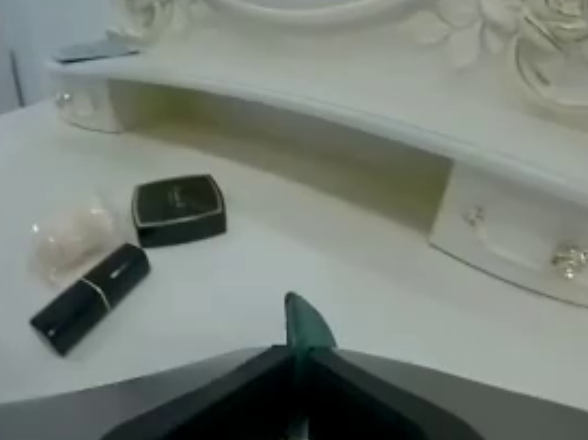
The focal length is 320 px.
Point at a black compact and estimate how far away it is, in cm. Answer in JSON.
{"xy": [179, 208], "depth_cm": 22.5}
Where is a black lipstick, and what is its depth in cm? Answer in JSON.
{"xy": [89, 298], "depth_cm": 15.0}
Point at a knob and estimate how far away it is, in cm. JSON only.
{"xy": [567, 259], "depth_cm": 17.3}
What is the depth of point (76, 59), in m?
0.354
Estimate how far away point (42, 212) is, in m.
0.234
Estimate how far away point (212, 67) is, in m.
0.324
